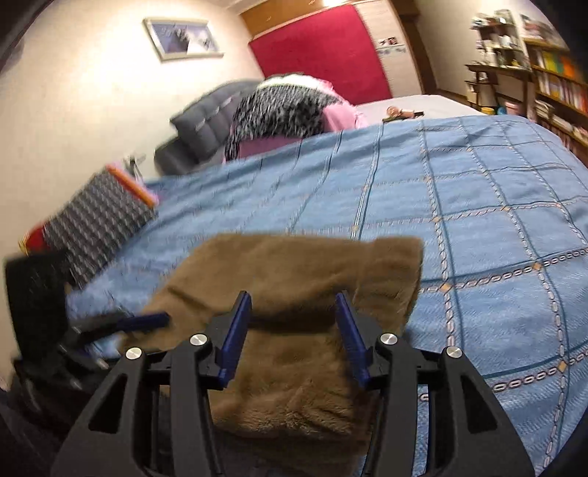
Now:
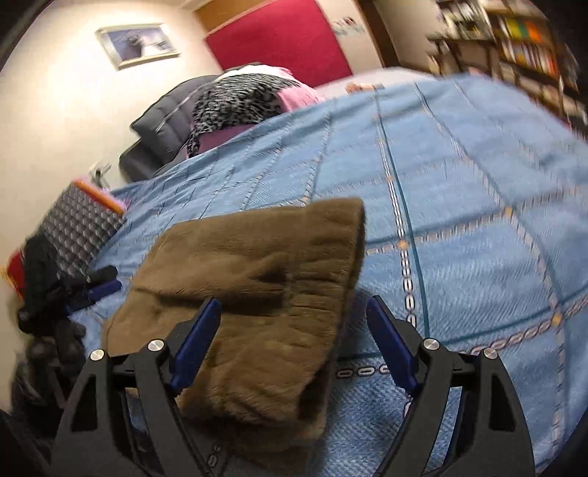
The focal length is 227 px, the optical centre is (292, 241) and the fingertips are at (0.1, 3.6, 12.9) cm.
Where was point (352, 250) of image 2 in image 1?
[411, 290]
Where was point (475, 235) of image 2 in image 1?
[507, 285]
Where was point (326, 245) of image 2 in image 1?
[387, 281]
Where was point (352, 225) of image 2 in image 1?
[412, 267]
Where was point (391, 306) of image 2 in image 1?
[435, 344]
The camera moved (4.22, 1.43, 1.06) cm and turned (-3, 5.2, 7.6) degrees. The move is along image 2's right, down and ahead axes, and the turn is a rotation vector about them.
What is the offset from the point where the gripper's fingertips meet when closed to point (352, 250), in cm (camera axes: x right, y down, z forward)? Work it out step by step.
Same point in image 1: (411, 290)
Lens distortion: too large to triangulate
Estimated depth ~ 14.0 cm
Right of the camera ~ 3.9 cm
Down from the camera ~ 0.6 cm
Offset = (right, down, depth) - fingertips = (3.9, 0.6, 14.0) - (0.1, 3.6, 12.9) = (3.8, -3.0, 1.1) cm
Between the fingers? no
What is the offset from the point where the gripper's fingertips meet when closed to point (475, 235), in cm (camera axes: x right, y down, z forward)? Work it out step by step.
Same point in image 1: (507, 285)
Lens distortion: too large to triangulate
Estimated depth ~ 16.4 cm
Right of the camera ~ 17.5 cm
Down from the camera ~ -0.5 cm
Offset = (right, down, depth) - fingertips = (17.5, -0.5, 16.4) - (0.1, 3.6, 12.9) = (17.4, -4.1, 3.5) cm
Between the fingers? no
